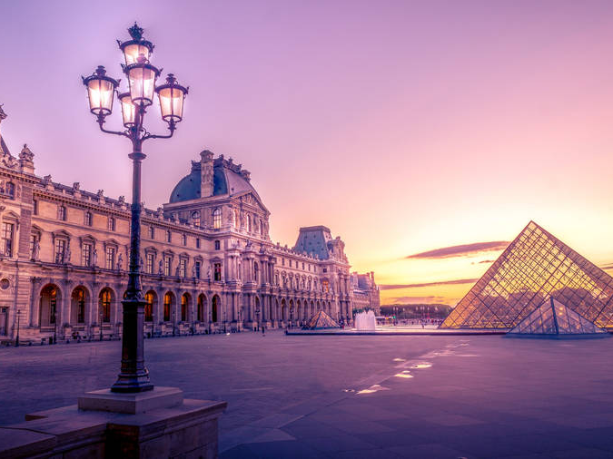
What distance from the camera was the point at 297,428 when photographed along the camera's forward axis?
695 cm

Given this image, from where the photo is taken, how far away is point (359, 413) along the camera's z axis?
7978mm

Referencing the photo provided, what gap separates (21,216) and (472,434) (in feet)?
117

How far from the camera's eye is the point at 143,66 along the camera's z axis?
264 inches

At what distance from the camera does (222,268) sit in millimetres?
60825

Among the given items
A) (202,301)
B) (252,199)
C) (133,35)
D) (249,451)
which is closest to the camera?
(249,451)

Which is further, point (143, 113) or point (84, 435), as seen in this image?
point (143, 113)

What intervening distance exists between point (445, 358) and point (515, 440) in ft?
37.4

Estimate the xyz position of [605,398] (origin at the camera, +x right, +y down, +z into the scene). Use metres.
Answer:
(5.49, 3.12, 8.98)

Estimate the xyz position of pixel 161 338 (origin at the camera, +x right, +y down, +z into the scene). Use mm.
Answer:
(-13183, 9913, 41994)

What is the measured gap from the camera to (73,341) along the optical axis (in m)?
35.9

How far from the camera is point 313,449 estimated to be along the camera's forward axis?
5.88 m

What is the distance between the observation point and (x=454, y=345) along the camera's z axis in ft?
81.6

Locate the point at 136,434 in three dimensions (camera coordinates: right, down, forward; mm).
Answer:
(-1483, 1786, 4033)

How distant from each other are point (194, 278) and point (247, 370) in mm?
40341

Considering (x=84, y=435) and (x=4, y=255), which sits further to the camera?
(x=4, y=255)

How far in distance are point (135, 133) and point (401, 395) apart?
277 inches

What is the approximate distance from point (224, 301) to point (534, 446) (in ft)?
180

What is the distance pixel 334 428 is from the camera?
6.94 m

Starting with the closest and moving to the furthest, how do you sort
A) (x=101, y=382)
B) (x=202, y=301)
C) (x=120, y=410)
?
1. (x=120, y=410)
2. (x=101, y=382)
3. (x=202, y=301)

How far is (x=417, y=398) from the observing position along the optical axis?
362 inches

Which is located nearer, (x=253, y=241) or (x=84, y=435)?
(x=84, y=435)

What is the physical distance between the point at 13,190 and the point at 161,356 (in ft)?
69.5
